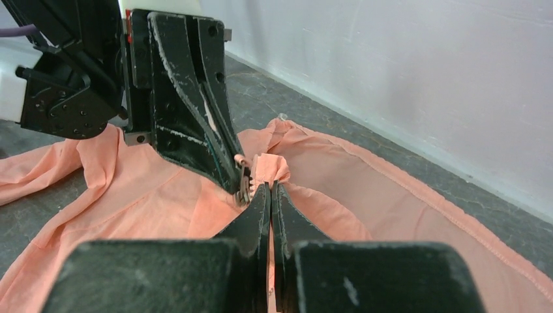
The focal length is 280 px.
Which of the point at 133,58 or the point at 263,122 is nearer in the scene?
the point at 133,58

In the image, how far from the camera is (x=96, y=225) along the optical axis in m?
0.336

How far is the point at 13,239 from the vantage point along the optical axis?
0.336 meters

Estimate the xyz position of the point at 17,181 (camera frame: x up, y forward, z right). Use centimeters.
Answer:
(-3.3, 38.4, -35.3)

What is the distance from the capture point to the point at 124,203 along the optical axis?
0.362 metres

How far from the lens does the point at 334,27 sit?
43.6 centimetres

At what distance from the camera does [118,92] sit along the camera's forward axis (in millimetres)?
264

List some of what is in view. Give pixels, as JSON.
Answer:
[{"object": "zipper teeth", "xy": [252, 185]}]

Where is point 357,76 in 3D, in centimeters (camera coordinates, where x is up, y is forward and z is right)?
(12.9, 44.9, 13.2)

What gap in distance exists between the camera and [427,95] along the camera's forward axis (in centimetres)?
37.9

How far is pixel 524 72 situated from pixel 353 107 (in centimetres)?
23.3

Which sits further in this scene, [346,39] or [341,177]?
[346,39]

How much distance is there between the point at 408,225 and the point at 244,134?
0.244 m

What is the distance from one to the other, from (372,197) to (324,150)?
98 millimetres

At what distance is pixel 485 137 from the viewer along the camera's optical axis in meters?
0.348

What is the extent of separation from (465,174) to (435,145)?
0.057 meters

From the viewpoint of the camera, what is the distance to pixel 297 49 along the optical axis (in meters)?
0.523

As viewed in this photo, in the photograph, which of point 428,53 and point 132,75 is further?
point 428,53
